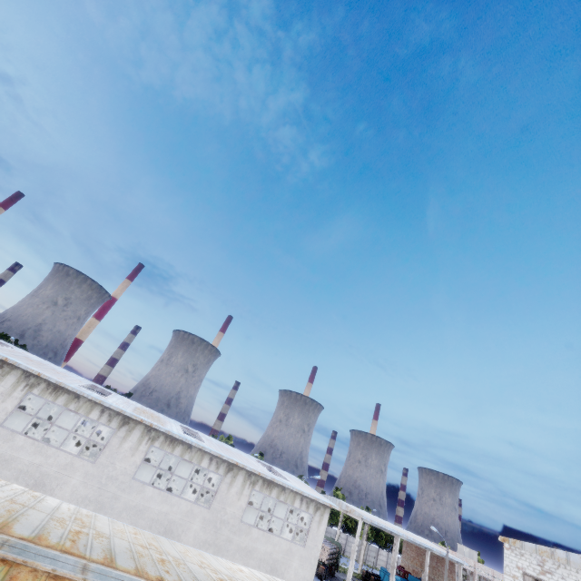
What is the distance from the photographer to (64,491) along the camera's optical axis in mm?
16859

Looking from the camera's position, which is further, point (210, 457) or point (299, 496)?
point (299, 496)

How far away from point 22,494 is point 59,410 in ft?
90.2

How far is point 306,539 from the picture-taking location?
2186cm

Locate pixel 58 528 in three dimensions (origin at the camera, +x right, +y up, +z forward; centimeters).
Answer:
(-547, -562, 686)

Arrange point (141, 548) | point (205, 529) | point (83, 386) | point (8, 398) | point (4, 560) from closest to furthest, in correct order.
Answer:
point (4, 560) → point (141, 548) → point (8, 398) → point (205, 529) → point (83, 386)

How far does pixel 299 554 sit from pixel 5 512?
2173 cm

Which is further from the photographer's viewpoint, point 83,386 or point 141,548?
point 83,386

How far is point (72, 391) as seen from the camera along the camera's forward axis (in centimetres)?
1855

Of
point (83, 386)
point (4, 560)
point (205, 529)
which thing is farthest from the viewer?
point (83, 386)

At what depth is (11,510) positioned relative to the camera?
677 cm

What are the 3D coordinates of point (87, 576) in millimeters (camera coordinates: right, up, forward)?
(-3585, -5045, 5133)

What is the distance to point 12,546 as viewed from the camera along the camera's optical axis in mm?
4992

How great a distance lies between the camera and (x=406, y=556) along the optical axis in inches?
2057

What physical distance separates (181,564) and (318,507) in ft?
60.3

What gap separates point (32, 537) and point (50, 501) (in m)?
4.89

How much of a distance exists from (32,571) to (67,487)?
16697 millimetres

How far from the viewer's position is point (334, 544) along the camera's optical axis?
41375 mm

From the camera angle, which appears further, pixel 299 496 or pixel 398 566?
pixel 398 566

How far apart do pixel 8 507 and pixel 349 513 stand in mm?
46651

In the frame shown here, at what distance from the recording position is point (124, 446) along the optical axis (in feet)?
61.7

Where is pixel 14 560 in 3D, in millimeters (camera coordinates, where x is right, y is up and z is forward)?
(-4472, -4383, 4715)

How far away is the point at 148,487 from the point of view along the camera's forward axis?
18.7 m
